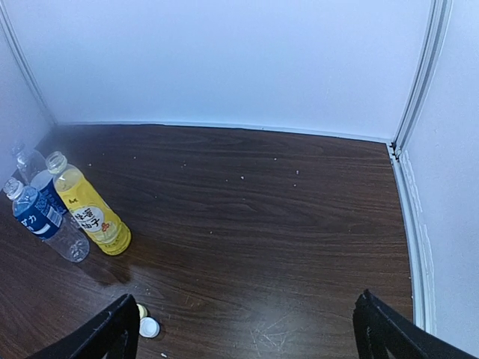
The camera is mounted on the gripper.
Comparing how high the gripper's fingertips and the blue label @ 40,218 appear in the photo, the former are lower.
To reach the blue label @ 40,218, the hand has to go left.
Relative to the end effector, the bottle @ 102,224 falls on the left.
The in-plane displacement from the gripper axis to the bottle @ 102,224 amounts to 22.3 cm left and 12.1 cm down.
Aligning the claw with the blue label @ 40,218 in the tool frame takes 31.4 cm left and 9.2 cm down.
